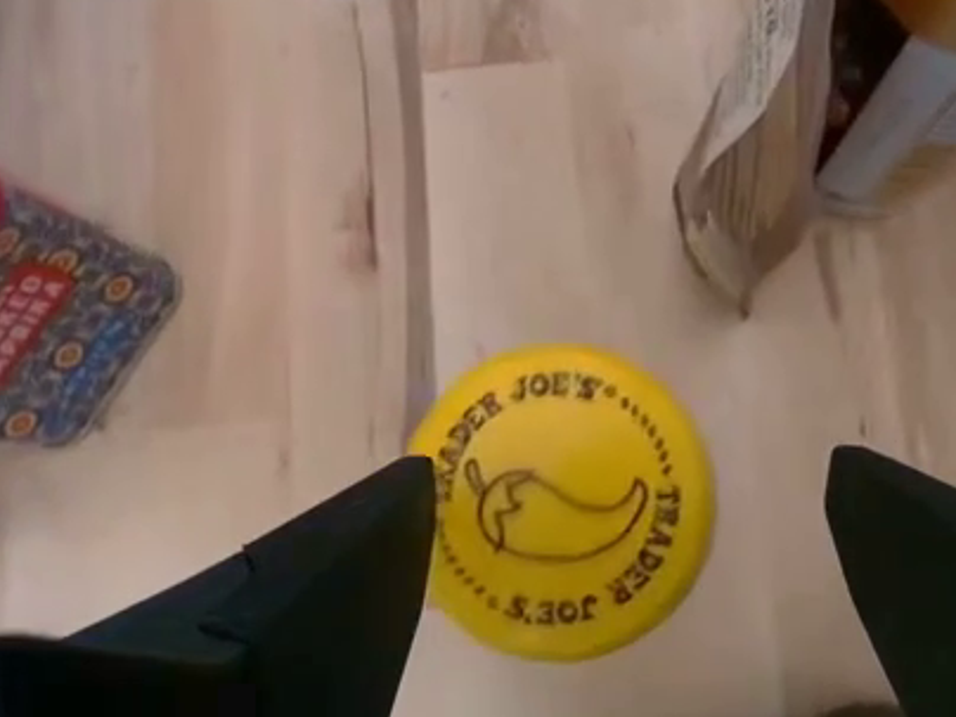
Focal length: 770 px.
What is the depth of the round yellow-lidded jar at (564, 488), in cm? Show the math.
Actual span ≈ 4.6 cm
Opposite edges: (548, 347), (585, 660)
Span in pixels = √((585 - 548)² + (660 - 347)²) = 315 px
Depth = focal length × actual span / span in pixels = 770 × 4.6 / 315 = 11.2 cm
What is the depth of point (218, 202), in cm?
23.9
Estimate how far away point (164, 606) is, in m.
0.063
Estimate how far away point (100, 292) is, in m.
0.204
